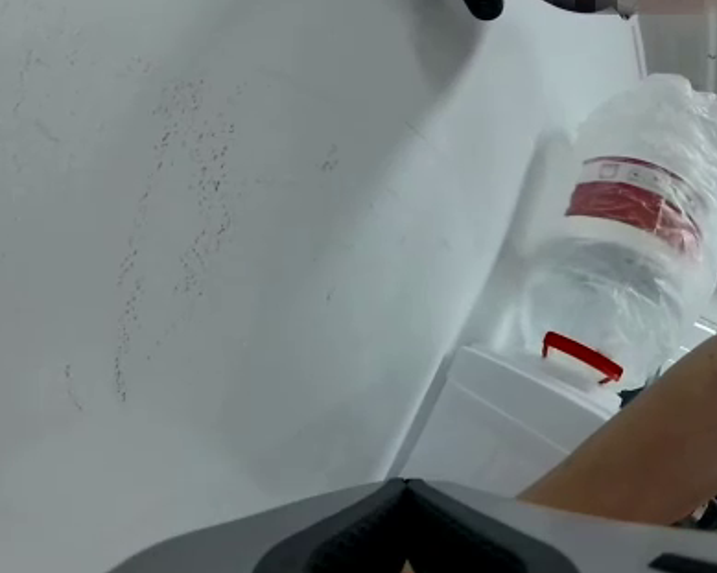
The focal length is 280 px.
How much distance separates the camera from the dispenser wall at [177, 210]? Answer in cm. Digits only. 15.0
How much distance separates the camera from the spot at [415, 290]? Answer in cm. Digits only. 27.3
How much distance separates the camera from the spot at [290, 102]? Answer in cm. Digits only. 16.9
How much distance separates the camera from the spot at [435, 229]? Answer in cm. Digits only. 26.8
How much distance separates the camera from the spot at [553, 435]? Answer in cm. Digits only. 20.9
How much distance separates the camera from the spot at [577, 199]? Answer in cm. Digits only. 29.3
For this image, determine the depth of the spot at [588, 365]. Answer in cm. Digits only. 23.7
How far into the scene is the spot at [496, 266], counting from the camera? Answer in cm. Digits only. 35.0
